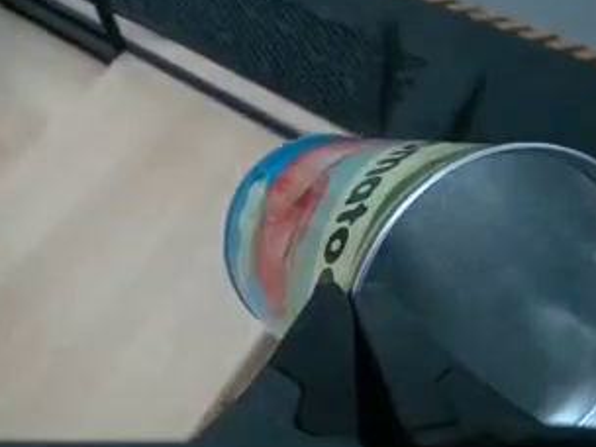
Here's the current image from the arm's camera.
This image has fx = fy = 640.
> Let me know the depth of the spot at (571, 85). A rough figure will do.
From the viewpoint of this photo, the spot at (571, 85) is 145 centimeters away.
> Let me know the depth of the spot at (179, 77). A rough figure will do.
From the viewpoint of this photo, the spot at (179, 77) is 42 centimeters away.
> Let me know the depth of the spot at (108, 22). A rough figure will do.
From the viewpoint of this photo, the spot at (108, 22) is 40 centimeters away.
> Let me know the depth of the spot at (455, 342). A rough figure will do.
From the viewpoint of this photo, the spot at (455, 342) is 14 centimeters away.
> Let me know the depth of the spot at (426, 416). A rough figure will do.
From the viewpoint of this photo, the spot at (426, 416) is 6 centimeters away.
